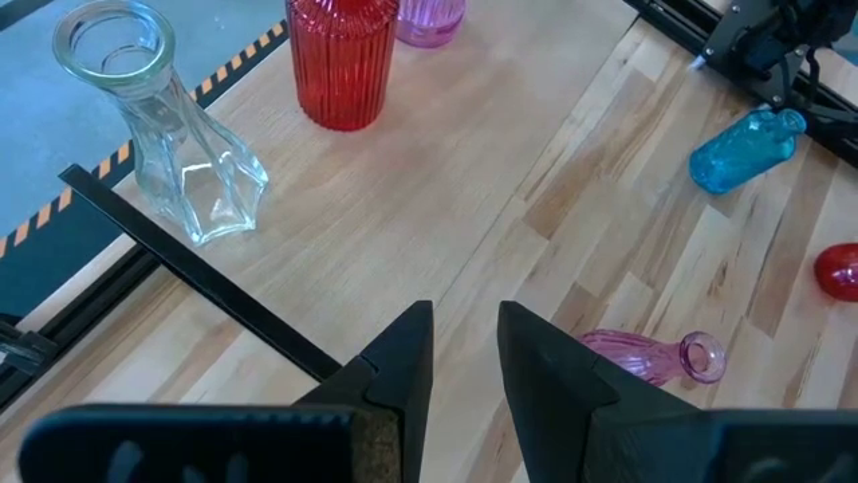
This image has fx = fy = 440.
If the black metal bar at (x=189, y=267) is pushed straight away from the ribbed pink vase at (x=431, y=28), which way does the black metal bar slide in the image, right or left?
left
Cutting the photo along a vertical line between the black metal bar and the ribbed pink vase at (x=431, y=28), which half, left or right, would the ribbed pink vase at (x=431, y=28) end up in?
right
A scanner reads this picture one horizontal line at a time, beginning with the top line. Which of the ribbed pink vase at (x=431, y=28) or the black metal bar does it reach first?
the ribbed pink vase
